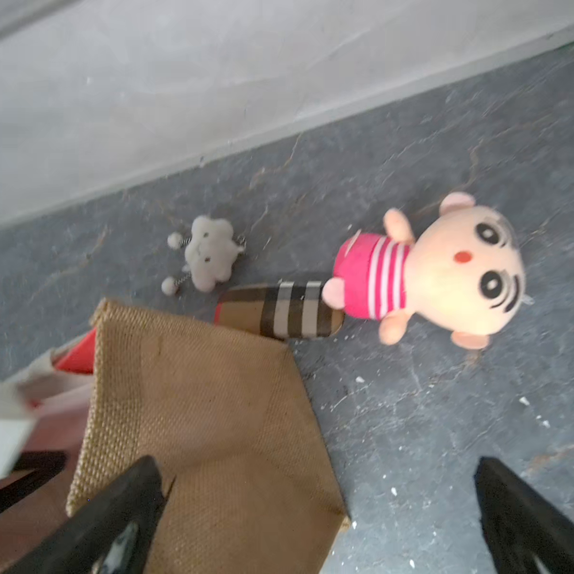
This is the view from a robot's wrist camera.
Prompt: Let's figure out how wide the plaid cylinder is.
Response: 6.0cm

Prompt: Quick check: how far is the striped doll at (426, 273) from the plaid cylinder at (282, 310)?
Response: Looks like 16.2cm.

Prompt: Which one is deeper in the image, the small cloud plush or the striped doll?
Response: Probably the small cloud plush.

